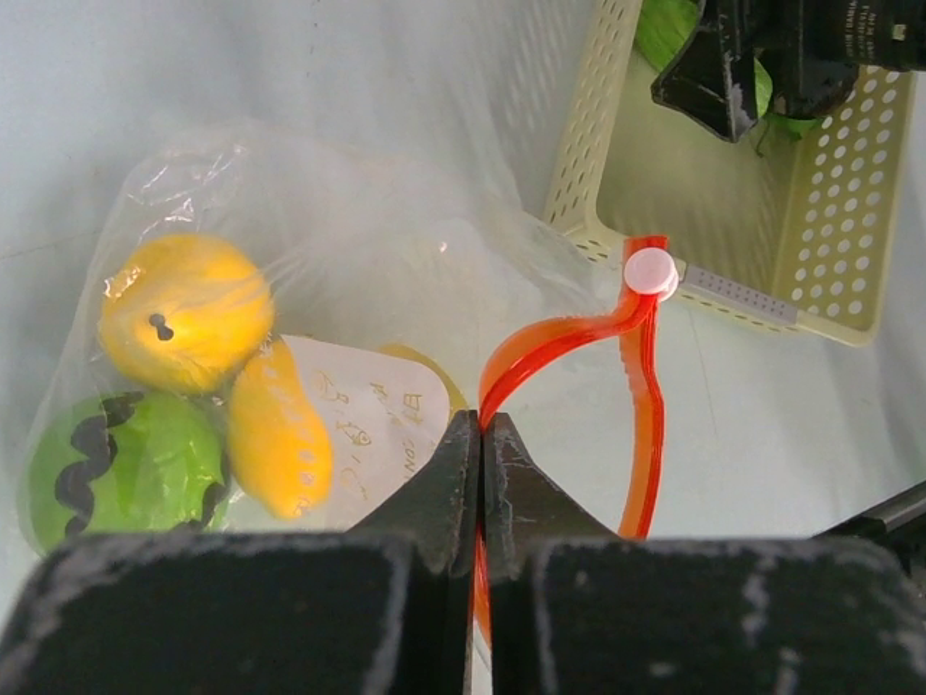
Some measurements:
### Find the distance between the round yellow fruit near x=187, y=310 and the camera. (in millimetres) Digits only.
259

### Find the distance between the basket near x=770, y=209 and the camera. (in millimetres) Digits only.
456

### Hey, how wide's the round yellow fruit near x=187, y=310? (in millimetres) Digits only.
72

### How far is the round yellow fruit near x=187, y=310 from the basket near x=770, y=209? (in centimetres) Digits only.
39.6

